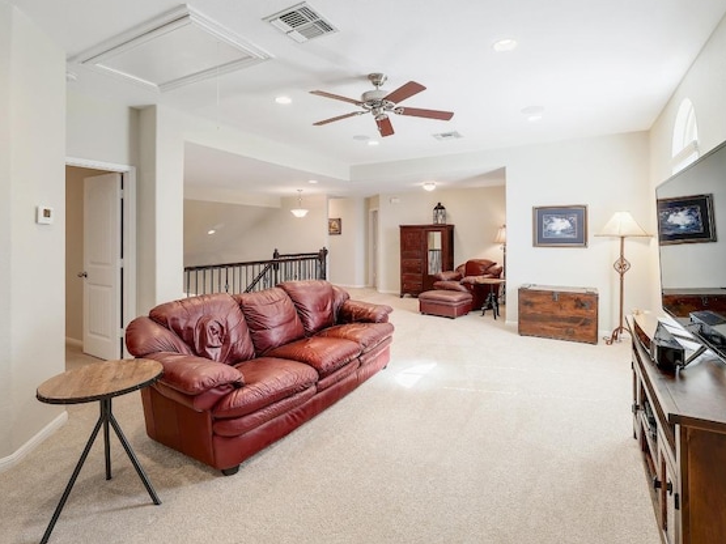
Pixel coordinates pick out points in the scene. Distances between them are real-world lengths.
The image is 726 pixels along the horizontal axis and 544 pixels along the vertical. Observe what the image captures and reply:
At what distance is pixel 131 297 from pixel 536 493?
413 cm

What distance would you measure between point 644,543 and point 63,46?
457 cm

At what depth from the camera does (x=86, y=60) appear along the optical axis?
3.12m

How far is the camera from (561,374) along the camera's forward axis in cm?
385

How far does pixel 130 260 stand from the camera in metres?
4.26

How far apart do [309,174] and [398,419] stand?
15.4 feet

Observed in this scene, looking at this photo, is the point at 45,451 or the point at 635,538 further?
the point at 45,451

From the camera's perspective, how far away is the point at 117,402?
3.32m

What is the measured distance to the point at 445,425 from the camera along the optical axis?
9.24 feet

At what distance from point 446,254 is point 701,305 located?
22.5 feet

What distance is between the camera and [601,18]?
2.49m

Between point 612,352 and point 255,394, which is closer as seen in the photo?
point 255,394

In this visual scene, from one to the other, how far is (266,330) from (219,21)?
7.35ft

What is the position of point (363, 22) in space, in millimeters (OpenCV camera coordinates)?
(2, -1626, 2569)

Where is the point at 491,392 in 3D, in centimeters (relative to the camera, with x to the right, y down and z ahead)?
(112, 105, 341)

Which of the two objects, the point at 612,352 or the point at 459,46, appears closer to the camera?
the point at 459,46

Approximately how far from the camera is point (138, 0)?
7.83ft

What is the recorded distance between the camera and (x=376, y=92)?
131 inches

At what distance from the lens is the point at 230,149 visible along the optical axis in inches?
198

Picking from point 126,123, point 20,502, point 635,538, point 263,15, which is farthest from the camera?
point 126,123

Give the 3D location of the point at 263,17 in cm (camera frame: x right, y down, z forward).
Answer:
(-63, -162, 253)

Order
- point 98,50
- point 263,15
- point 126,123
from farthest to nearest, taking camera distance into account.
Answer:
point 126,123
point 98,50
point 263,15

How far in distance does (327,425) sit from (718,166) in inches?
102
